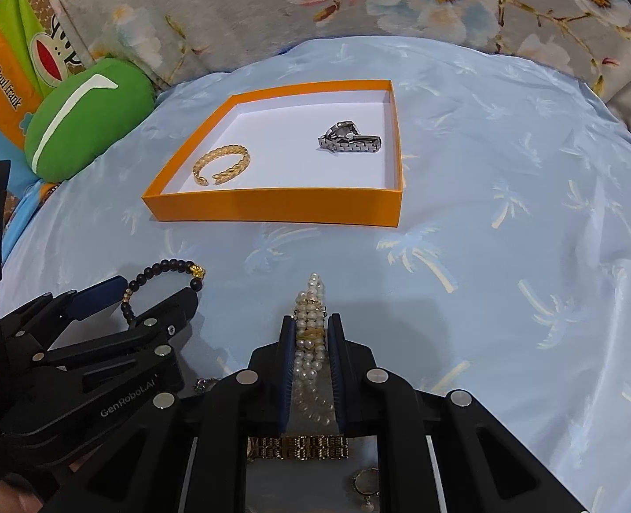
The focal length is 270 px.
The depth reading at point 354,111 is 280 mm.
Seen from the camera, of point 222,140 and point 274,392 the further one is point 222,140.
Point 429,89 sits 273 mm from the camera.
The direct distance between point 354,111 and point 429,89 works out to 108 mm.
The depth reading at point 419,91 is 276 mm.
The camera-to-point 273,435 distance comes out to 63 mm.
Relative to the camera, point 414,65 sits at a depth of 289 mm.
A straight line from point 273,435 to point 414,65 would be 413 mm long.
